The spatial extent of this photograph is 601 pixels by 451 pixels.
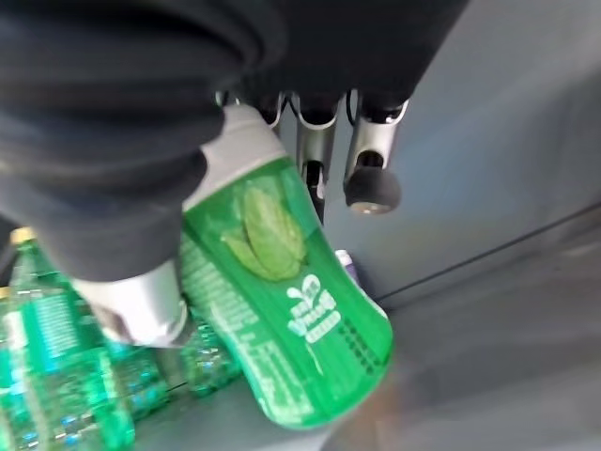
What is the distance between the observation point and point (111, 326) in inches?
3.41

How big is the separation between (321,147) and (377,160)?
2.8 centimetres

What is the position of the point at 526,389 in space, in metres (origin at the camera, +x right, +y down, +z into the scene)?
(0.106, 0.066, 0.131)

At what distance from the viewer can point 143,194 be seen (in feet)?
0.199

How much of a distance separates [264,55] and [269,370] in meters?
0.096

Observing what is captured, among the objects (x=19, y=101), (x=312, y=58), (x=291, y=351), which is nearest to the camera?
(x=19, y=101)

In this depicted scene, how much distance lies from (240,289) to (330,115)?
8.3 cm

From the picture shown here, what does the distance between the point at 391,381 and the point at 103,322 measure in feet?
0.546

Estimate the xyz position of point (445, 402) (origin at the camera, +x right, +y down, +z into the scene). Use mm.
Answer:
(78, 80, 146)

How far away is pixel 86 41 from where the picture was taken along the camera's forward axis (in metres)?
0.040

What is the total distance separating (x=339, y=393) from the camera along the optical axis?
0.106 meters

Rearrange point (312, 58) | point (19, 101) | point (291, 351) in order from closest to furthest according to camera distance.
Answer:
point (19, 101) < point (312, 58) < point (291, 351)

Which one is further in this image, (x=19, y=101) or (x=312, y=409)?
(x=312, y=409)

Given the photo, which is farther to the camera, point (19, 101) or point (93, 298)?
point (93, 298)

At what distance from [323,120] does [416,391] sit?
151 mm

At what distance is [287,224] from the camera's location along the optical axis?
0.304ft

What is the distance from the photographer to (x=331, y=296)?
9.7 cm

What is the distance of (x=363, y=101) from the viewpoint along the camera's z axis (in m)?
0.111

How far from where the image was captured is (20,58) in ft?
0.129

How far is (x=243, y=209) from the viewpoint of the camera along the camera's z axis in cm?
9.0

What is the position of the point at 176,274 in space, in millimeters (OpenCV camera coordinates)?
(-32, 10, 87)

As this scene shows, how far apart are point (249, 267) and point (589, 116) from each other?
38.7cm
